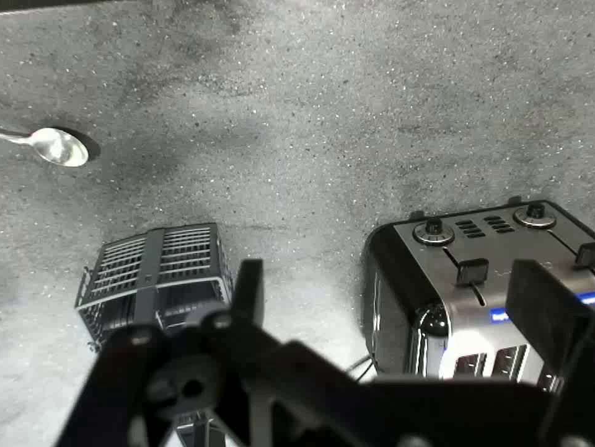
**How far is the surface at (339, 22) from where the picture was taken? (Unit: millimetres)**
469 mm

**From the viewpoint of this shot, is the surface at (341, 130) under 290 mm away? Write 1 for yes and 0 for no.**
0

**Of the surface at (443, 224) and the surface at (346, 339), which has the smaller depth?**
The surface at (443, 224)

